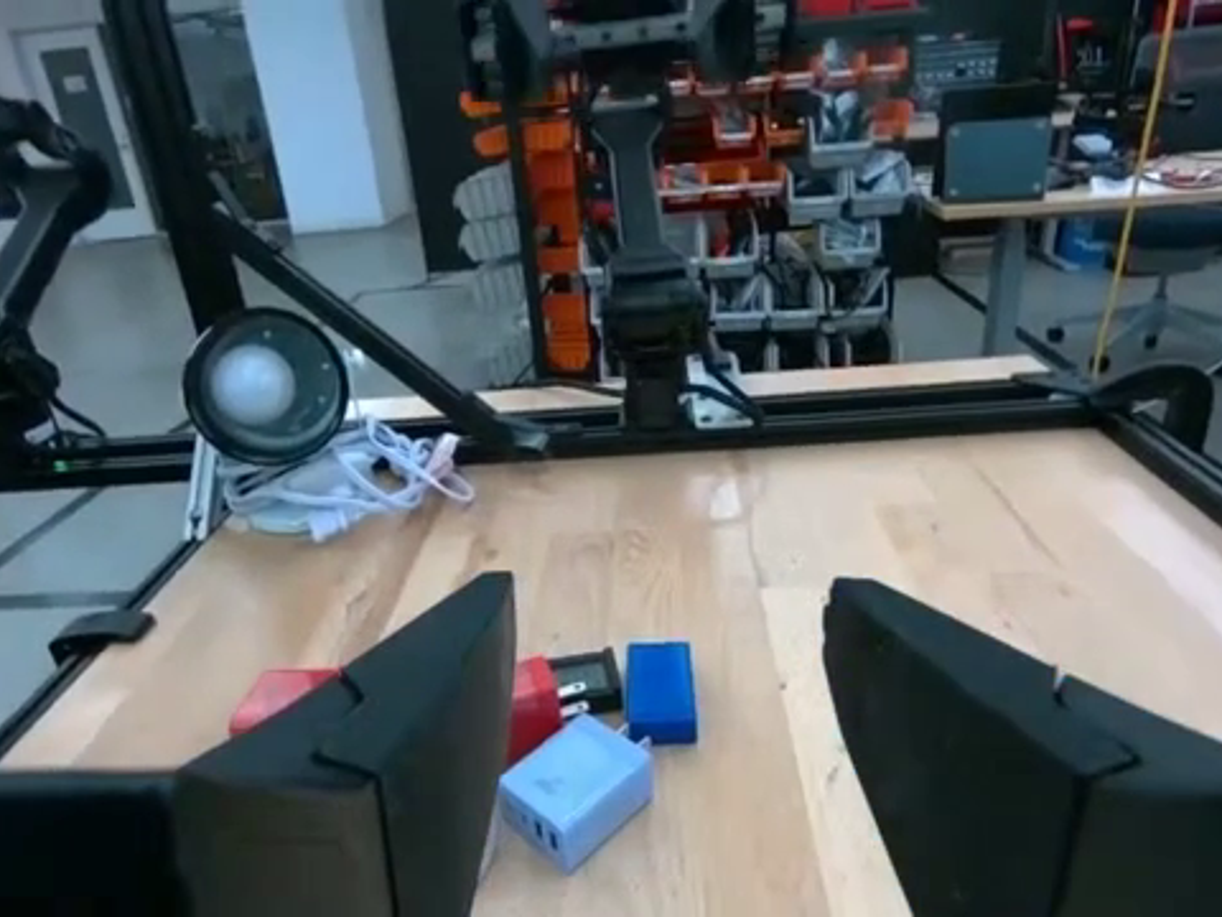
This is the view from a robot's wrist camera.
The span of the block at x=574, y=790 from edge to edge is 61 millimetres.
